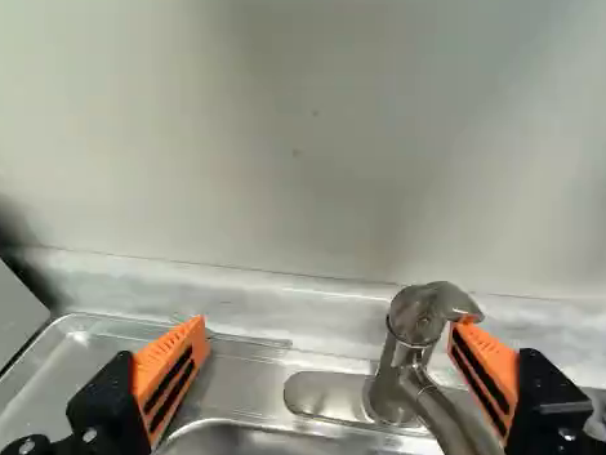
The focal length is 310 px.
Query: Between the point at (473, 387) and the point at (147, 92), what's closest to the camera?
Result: Should be the point at (473, 387).
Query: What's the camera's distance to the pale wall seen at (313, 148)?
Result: 0.290 m.
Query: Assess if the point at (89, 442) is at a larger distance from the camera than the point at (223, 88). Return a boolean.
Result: False
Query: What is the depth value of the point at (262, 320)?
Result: About 0.422 m.
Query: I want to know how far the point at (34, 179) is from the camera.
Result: Looks like 0.383 m.
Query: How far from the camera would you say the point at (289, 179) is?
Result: Its depth is about 0.314 m.
